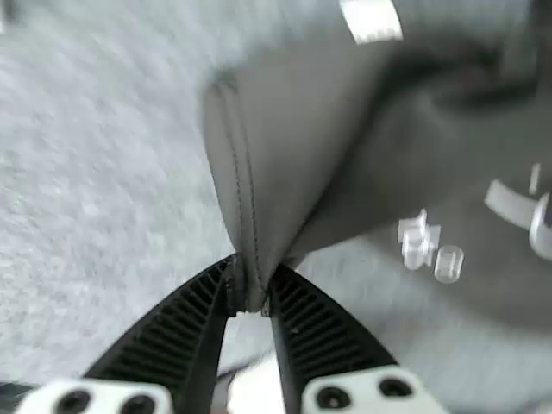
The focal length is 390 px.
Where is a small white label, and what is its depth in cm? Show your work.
Location: (373, 21)
Endpoints: (347, 22), (398, 16)
Size in pixels = √((398 − 347)² + (22 − 16)²) = 51 px
Actual size ≈ 2.0 cm
Depth = focal length × actual size ÷ size in pixels = 390 × 2.0 ÷ 51 = 15.3 cm
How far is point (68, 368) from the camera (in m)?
0.255
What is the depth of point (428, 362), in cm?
25.5
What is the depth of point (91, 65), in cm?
16.2
